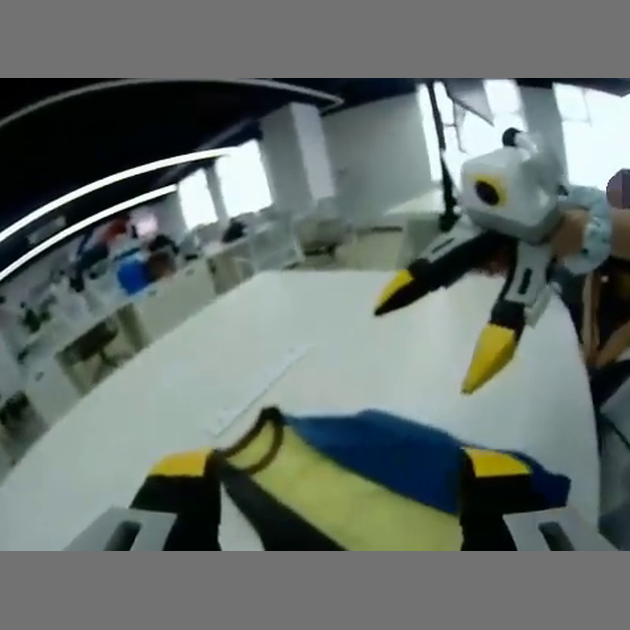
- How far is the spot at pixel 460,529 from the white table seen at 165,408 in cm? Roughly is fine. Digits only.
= 57
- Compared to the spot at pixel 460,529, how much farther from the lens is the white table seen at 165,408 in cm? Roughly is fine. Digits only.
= 32
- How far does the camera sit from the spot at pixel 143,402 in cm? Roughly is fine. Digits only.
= 56
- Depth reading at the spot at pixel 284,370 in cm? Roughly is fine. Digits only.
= 55
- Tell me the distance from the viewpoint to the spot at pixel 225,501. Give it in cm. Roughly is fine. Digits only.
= 30
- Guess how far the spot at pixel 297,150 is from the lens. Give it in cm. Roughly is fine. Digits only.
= 375
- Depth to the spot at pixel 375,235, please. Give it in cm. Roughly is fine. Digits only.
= 474
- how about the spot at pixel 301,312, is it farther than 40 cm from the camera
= Yes
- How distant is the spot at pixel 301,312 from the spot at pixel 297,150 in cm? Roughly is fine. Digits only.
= 389
